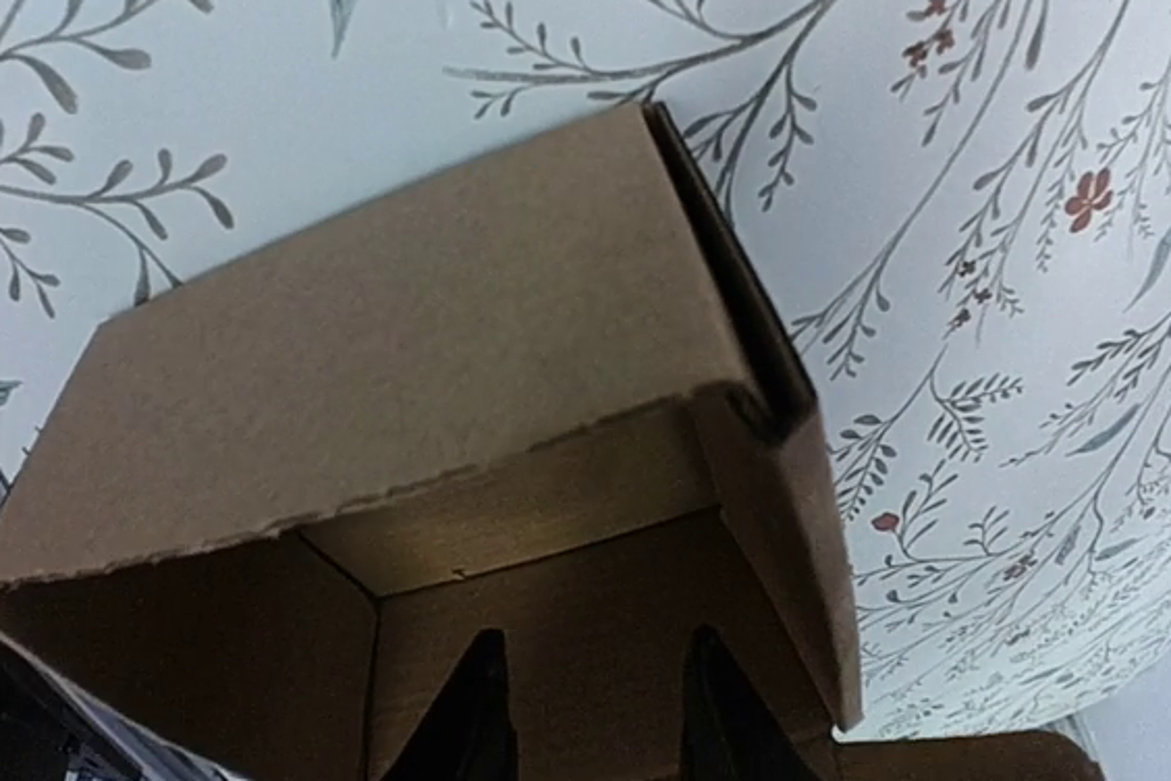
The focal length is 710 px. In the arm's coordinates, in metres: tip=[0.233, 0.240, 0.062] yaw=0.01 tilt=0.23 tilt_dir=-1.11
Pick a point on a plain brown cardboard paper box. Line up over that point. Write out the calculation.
Plain brown cardboard paper box: at (507, 399)
Where the gripper would land: (563, 406)
Offset right in the picture: about -0.007 m
Offset up in the picture: about 0.056 m
Picture right, in the arm's axes = (cos(yaw), sin(yaw)) = (cos(0.01), sin(0.01)) = (1.000, 0.010)
Picture up, in the arm's axes = (-sin(yaw), cos(yaw)) = (-0.010, 1.000)
Move = offset right * picture right + offset up * picture up = -0.007 * (1.000, 0.010) + 0.056 * (-0.010, 1.000) = (-0.008, 0.056) m
Goal = tip + move = (0.233, 0.240) + (-0.008, 0.056) = (0.225, 0.296) m
Distance to move = sqrt((-0.008)^2 + 0.056^2) = 0.057 m
Lined up to begin with (within 0.02 m)? 0.057 >= 0.02, so no
